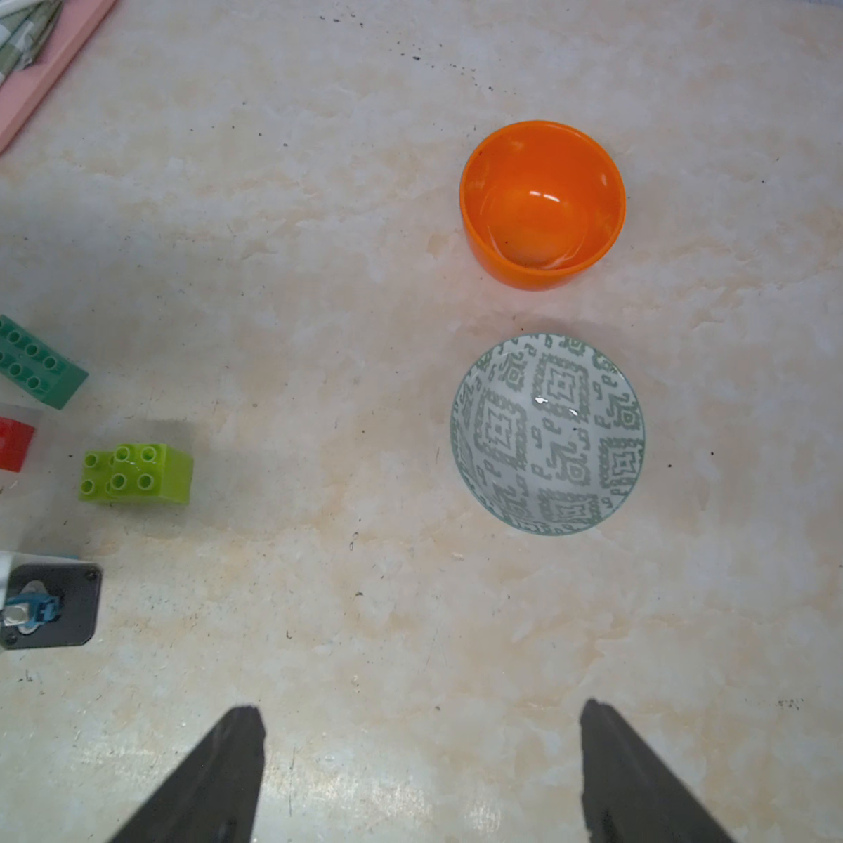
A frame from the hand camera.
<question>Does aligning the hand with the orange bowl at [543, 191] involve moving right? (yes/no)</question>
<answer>Yes.</answer>
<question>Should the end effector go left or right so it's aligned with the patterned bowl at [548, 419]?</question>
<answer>Right.</answer>
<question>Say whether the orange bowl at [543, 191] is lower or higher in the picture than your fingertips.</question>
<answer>Higher.</answer>
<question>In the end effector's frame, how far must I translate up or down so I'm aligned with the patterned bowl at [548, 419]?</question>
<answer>39 mm down.</answer>
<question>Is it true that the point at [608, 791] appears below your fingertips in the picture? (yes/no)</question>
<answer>Yes.</answer>
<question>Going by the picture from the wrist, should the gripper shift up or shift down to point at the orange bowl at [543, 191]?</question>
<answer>Up.</answer>
